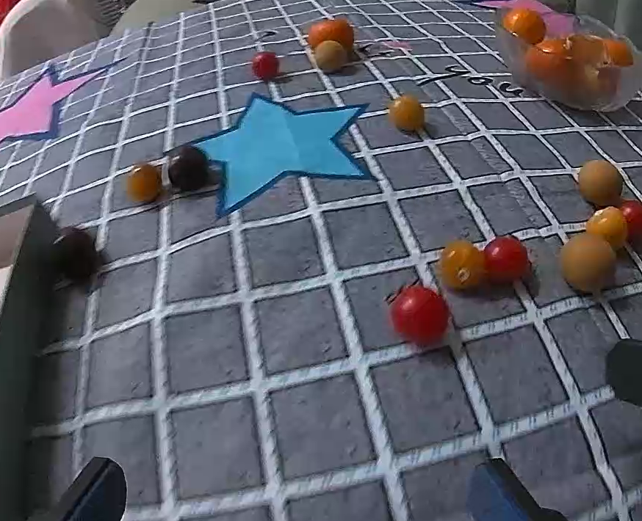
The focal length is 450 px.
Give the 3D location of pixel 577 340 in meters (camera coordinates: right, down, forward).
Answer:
(0.107, 0.029, 0.165)

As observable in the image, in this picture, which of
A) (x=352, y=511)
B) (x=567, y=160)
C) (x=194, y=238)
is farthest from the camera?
(x=567, y=160)

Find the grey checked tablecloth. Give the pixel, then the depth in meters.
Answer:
(292, 421), 0.154 meters

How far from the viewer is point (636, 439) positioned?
133 millimetres

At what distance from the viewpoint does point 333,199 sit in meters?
0.23

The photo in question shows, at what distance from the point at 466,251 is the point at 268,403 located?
100 millimetres

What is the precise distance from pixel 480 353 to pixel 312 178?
0.13 m

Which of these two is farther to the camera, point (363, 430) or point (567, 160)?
point (567, 160)

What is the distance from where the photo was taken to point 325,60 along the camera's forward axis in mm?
325

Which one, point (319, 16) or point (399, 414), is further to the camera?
point (319, 16)

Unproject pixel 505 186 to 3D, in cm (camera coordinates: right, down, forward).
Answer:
(9.9, -4.3, 23.0)

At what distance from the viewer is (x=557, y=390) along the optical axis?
151mm

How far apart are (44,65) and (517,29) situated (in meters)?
0.56

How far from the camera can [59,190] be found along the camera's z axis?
275 millimetres

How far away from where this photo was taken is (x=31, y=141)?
339 mm

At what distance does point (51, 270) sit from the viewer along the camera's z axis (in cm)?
21.1

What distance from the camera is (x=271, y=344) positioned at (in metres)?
0.18

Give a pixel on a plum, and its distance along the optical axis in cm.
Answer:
(76, 252), 20.6 cm

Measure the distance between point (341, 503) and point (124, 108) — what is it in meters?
0.34
